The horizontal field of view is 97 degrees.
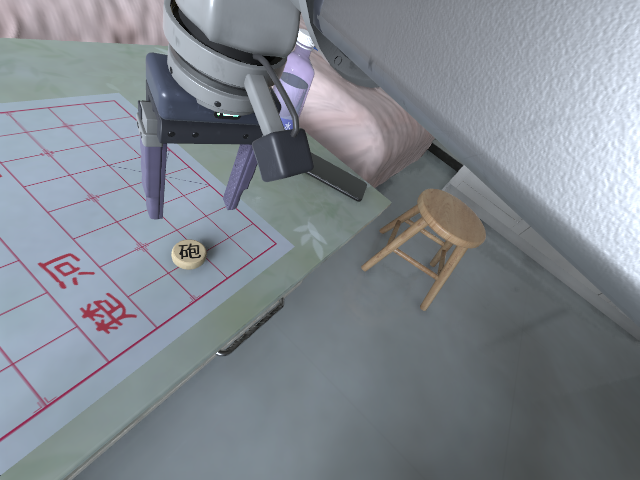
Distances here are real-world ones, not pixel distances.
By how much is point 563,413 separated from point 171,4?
1.482 meters

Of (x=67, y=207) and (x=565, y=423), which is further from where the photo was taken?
(x=565, y=423)

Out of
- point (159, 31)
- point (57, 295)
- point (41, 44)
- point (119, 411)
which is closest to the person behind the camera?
point (119, 411)

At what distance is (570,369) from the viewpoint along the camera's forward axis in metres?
1.178

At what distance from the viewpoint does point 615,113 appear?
3.5 centimetres

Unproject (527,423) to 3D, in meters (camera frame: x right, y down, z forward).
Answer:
(0.677, 0.598, 0.928)

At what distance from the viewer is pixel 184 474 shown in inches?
21.72

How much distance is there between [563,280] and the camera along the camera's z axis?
5.336ft

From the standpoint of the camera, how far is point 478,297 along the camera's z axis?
1.249 metres

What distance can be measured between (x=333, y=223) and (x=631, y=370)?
1778mm

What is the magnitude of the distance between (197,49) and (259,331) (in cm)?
73.6

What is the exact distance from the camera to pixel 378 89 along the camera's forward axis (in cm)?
105.3

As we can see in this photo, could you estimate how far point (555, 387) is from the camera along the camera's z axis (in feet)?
3.542

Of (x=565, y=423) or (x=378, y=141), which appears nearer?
(x=378, y=141)

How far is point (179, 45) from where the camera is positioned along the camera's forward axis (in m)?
0.148

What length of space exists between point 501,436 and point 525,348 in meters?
0.436

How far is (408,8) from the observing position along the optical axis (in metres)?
0.053

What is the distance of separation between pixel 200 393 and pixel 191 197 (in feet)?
1.540

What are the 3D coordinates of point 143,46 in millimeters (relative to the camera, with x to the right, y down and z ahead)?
(-410, -449, 660)

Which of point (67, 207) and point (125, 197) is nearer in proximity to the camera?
point (67, 207)

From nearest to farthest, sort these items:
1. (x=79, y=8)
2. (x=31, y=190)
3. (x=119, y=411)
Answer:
(x=119, y=411) → (x=31, y=190) → (x=79, y=8)

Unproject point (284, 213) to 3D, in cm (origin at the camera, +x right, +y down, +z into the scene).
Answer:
(-6.1, -4.5, 48.6)

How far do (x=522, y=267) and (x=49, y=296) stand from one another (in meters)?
1.886
